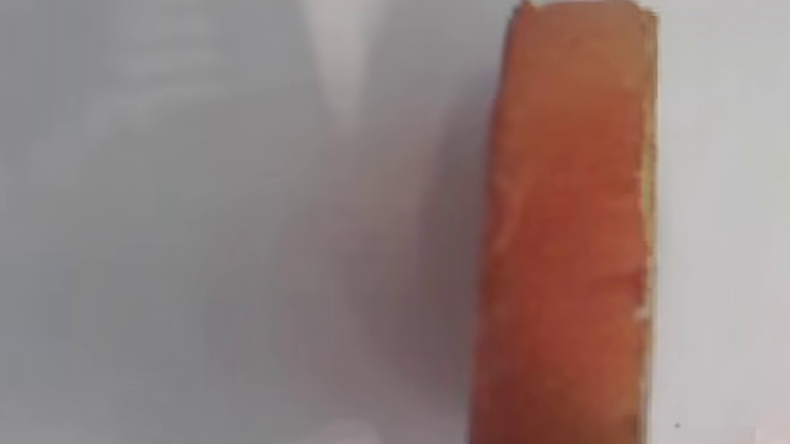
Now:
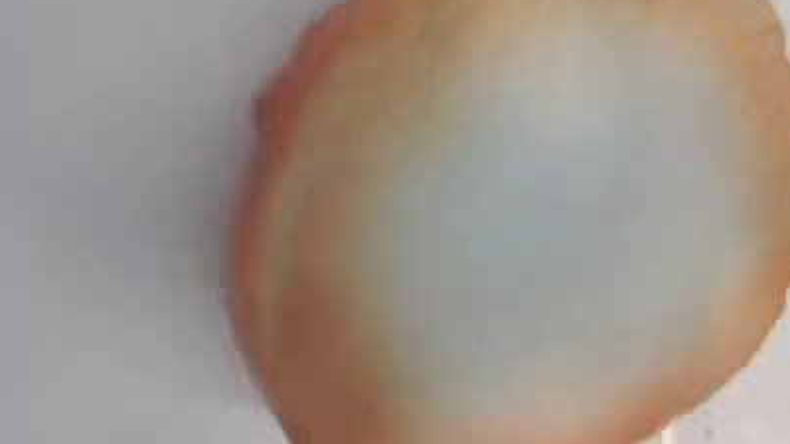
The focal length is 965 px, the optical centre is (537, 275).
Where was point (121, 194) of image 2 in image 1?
out of view
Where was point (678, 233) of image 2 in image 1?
hidden
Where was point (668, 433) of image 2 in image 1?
out of view
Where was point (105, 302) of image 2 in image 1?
out of view
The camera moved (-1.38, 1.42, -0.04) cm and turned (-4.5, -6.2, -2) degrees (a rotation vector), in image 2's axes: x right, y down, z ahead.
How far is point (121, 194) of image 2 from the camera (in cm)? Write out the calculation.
Same point in image 1: out of view, so can't triangulate
Depth ≈ 13.4 cm
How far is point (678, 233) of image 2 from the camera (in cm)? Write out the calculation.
Same point in image 1: hidden, so can't triangulate
Depth ≈ 15.6 cm
